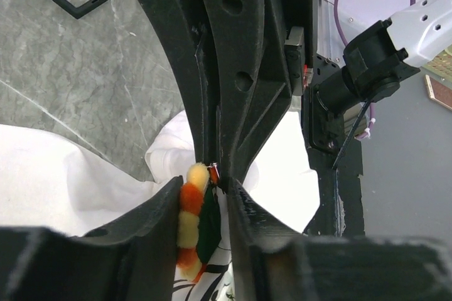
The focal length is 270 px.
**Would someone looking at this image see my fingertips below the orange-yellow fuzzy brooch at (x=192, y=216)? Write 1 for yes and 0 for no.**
0

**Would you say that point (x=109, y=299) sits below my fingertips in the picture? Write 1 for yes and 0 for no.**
1

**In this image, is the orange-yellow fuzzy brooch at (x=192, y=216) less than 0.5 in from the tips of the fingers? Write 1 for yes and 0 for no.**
0

